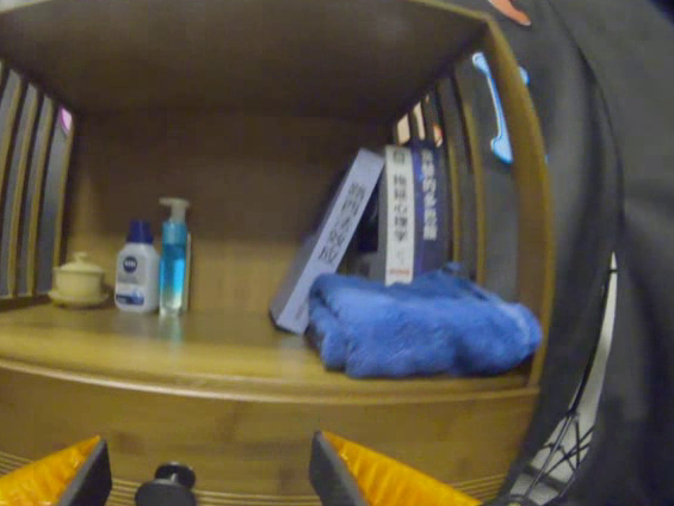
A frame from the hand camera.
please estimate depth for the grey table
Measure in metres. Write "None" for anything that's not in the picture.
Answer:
None
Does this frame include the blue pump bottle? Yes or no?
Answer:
Yes
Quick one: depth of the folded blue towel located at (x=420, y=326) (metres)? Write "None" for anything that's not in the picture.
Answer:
0.261 meters
